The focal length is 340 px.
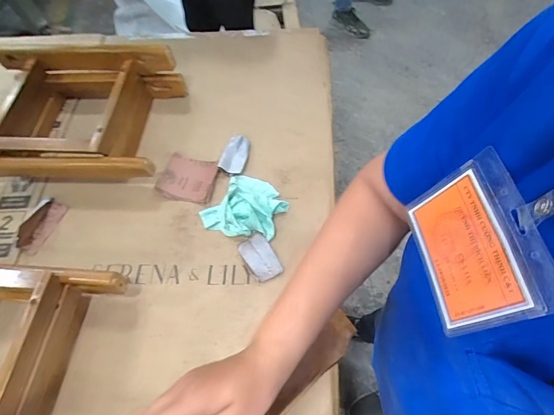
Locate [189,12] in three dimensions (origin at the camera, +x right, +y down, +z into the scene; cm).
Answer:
(-38.6, -87.0, 153.7)

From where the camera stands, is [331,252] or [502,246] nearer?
[502,246]

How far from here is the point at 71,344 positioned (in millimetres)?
731

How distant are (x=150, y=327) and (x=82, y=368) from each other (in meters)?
0.15

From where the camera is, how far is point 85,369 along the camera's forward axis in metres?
0.72

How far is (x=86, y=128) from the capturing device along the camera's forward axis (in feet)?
3.41

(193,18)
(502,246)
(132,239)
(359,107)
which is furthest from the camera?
(359,107)

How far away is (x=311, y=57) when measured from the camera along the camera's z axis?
1.11 metres

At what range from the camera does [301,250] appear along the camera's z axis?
0.78 meters

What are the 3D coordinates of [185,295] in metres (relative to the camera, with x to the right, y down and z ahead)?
(-0.200, 0.194, 0.762)

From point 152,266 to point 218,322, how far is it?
0.21 metres

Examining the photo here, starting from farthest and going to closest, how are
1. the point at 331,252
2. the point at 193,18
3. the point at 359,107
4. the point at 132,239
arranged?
the point at 359,107 → the point at 193,18 → the point at 132,239 → the point at 331,252

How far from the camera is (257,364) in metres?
0.30

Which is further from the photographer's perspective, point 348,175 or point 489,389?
point 348,175

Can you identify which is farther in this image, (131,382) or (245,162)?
(245,162)

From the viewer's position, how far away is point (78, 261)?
82.8 centimetres

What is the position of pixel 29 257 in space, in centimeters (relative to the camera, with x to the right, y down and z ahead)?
(-58.1, 11.7, 84.3)

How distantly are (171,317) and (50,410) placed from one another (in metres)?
0.27

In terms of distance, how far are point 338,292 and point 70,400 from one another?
655 mm

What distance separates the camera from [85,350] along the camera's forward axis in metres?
0.73

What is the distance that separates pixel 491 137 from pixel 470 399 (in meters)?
0.17

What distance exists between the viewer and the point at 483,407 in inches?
7.82

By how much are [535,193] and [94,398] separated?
81.5cm
